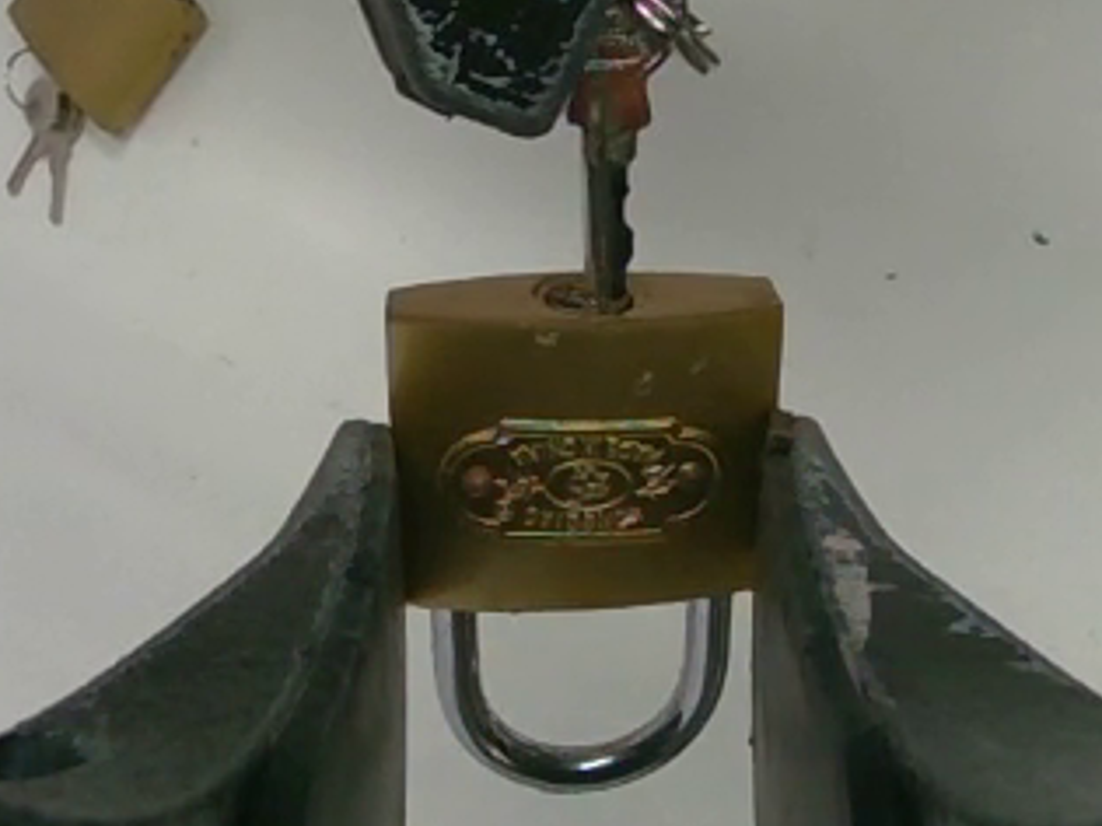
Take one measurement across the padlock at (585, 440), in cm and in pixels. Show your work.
Actual size ≈ 3.1 cm
Endpoints: (585, 285), (585, 607)
Size in pixels = 607 - 285 = 322 px
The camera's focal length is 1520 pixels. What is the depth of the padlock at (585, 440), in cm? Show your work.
Distance = focal length · actual size / size in pixels = 1520 · 3.1 / 322 = 14.6 cm
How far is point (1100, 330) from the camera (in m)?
0.360
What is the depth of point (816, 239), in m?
0.393
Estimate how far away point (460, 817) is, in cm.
9.3
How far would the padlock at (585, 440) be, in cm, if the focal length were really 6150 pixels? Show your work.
Distance = focal length · actual size / size in pixels = 6150 · 3.1 / 322 = 59.2 cm
